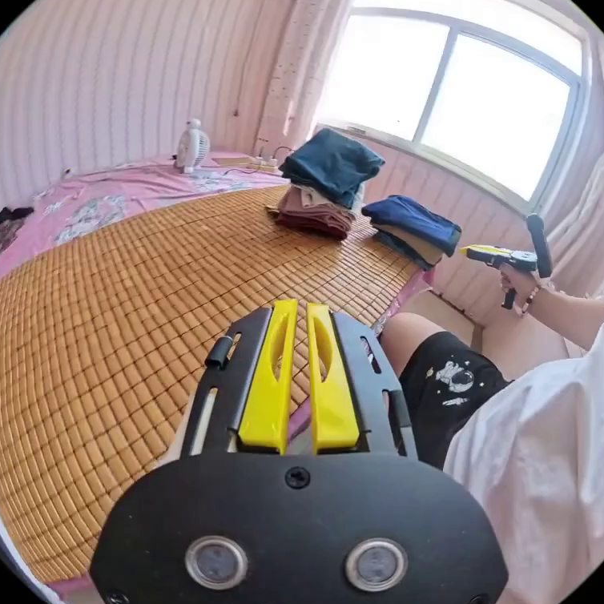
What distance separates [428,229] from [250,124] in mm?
1946

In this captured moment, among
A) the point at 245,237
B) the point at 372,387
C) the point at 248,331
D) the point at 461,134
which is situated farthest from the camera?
the point at 461,134

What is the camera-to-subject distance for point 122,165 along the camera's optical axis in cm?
107.8

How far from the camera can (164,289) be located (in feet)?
1.482

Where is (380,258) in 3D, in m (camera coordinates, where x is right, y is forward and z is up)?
(0.271, 0.736, 0.150)

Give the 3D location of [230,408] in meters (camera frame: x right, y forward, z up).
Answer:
(-0.024, 0.067, -0.035)

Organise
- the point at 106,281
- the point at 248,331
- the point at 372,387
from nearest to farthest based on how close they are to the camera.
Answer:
the point at 372,387
the point at 248,331
the point at 106,281

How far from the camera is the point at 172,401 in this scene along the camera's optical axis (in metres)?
0.292

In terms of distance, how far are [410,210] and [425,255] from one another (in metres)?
0.186

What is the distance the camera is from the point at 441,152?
1142 mm

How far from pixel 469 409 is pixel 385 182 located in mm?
1602

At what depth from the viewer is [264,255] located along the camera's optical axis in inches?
23.86

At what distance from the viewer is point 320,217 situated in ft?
2.265

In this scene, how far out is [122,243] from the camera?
52.4 centimetres

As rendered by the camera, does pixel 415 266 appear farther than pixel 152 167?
No

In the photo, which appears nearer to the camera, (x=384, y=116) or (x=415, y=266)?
(x=415, y=266)

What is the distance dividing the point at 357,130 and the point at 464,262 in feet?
4.242

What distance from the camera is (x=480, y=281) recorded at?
4.394 feet

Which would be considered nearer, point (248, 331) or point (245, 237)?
point (248, 331)

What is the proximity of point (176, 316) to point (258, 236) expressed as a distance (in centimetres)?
37.1

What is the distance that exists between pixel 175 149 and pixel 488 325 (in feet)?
9.461

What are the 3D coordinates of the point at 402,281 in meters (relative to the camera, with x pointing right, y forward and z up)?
(0.315, 0.663, 0.064)

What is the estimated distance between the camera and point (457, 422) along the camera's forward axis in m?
0.250
